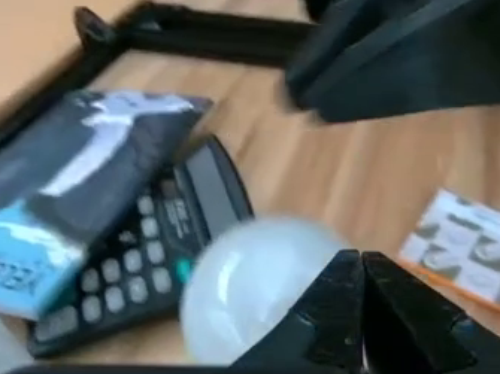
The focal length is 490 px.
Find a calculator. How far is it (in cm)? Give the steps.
Pixel: (193, 204)
Edge pixels: (78, 346), (232, 163)
Size in pixels = √((232 - 78)² + (346 - 163)²) = 239 px
True size ≈ 13.8 cm
Depth = focal length · true size / size in pixels = 490 · 13.8 / 239 = 28.3 cm
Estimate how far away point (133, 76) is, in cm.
48.6
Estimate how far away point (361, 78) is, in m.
0.133
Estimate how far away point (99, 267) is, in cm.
28.9
